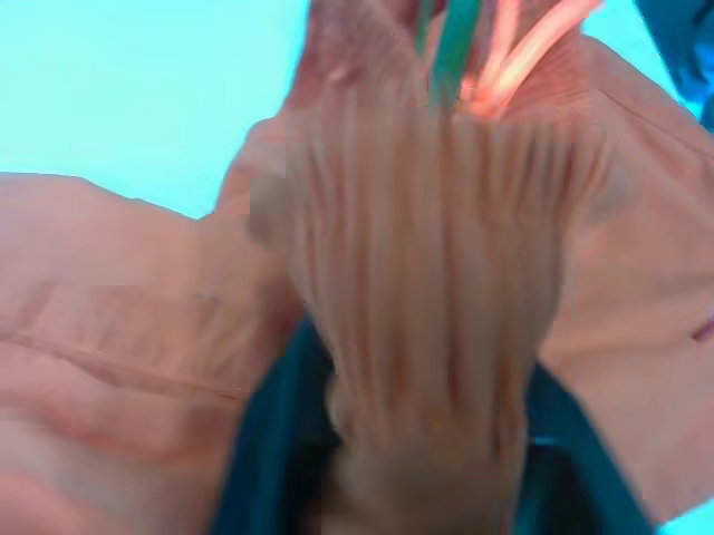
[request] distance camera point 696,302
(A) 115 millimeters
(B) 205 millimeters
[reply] A
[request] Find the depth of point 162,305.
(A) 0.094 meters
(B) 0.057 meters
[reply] A
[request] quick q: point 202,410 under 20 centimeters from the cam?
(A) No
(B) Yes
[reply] B
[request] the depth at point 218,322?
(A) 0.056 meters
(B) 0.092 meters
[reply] B
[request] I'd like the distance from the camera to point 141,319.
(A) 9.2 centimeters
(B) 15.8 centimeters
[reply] A
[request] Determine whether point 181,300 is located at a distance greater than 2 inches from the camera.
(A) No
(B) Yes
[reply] B
